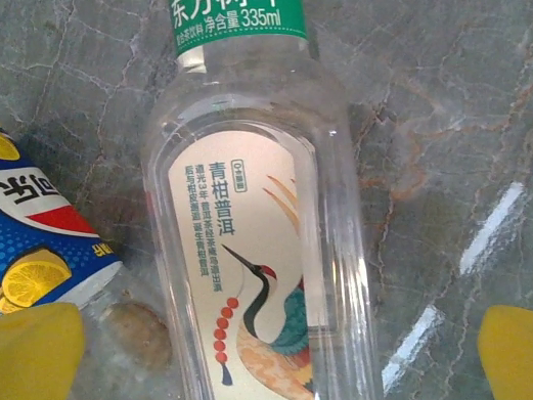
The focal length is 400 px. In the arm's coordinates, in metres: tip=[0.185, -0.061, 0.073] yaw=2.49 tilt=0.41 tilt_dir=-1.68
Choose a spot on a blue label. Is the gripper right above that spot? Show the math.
Blue label: at (23, 248)
Going straight down, the gripper lands at: (285, 314)
Gap right in the image ~ -0.084 m
Gap up in the image ~ 0.009 m
Image right, in the arm's axes = (cos(yaw), sin(yaw)) = (cos(2.49), sin(2.49)) = (-0.795, 0.606)
Image up, in the arm's axes = (-sin(yaw), cos(yaw)) = (-0.606, -0.795)
Move = gap right * image right + gap up * image up = -0.084 * (-0.795, 0.606) + 0.009 * (-0.606, -0.795) = (0.061, -0.058) m
New position = tip + move = (0.185, -0.061) + (0.061, -0.058) = (0.246, -0.119) m
Length of the move = sqrt(0.061**2 + (-0.058)**2) = 0.084 m
Lined up (within 0.02 m)? 0.084 >= 0.02, so no
